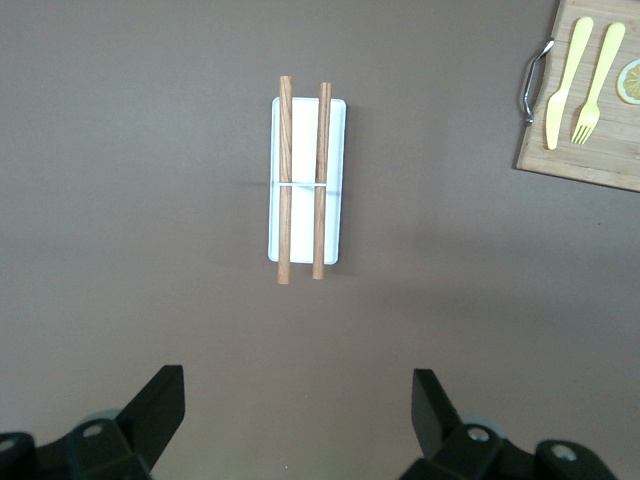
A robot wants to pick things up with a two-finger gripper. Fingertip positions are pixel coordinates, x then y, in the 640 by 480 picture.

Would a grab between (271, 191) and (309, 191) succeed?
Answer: Yes

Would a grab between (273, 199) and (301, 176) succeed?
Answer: Yes

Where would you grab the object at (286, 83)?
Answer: [[273, 183], [307, 184]]

